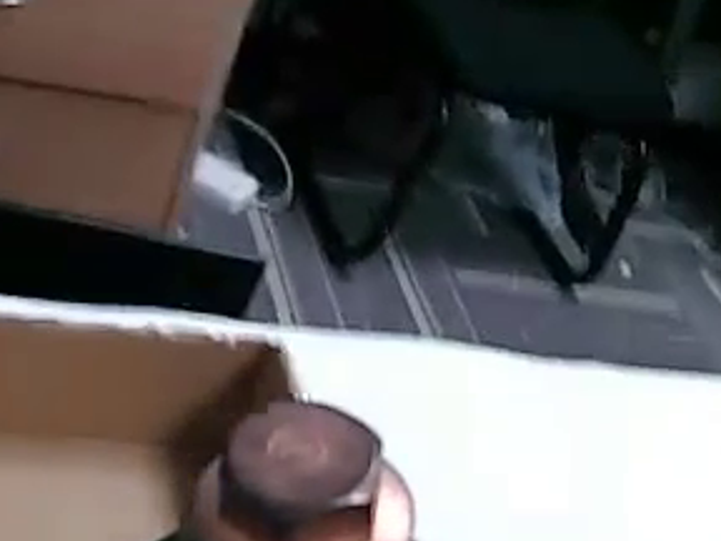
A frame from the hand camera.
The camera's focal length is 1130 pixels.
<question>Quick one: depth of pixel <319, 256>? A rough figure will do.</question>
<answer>1852 millimeters.</answer>
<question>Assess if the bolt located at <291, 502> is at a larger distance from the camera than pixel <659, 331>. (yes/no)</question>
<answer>No.</answer>
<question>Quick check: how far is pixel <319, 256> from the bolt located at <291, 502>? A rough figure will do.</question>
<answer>1744 millimeters.</answer>
